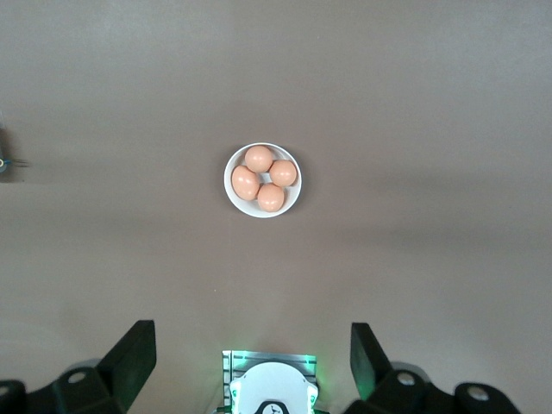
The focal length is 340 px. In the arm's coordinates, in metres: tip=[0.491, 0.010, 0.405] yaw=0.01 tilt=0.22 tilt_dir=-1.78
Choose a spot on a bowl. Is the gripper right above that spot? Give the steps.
Bowl: at (250, 207)
Where the gripper would land: (279, 170)
Offset right in the picture ≈ -0.048 m
Offset up in the picture ≈ -0.062 m
Picture right, in the arm's axes = (cos(yaw), sin(yaw)) = (cos(0.01), sin(0.01)) = (1.000, 0.010)
Picture up, in the arm's axes = (-sin(yaw), cos(yaw)) = (-0.010, 1.000)
Move = offset right · picture right + offset up · picture up = -0.048 · (1.000, 0.010) + (-0.062) · (-0.010, 1.000) = (-0.047, -0.062) m
Goal = tip + move = (0.491, 0.010) + (-0.047, -0.062) = (0.444, -0.052) m
Distance to move = √((-0.047)² + (-0.062)²) = 0.078 m
Lined up (within 0.02 m)? 0.078 ≥ 0.02, so no
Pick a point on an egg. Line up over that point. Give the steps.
Egg: at (246, 185)
Where the gripper would land: (279, 170)
Offset right in the picture ≈ -0.052 m
Offset up in the picture ≈ -0.022 m
Picture right, in the arm's axes = (cos(yaw), sin(yaw)) = (cos(0.01), sin(0.01)) = (1.000, 0.010)
Picture up, in the arm's axes = (-sin(yaw), cos(yaw)) = (-0.010, 1.000)
Move = offset right · picture right + offset up · picture up = -0.052 · (1.000, 0.010) + (-0.022) · (-0.010, 1.000) = (-0.052, -0.023) m
Goal = tip + move = (0.491, 0.010) + (-0.052, -0.023) = (0.439, -0.013) m
Distance to move = √((-0.052)² + (-0.023)²) = 0.057 m
Lined up already (within 0.02 m)? 0.057 ≥ 0.02, so no
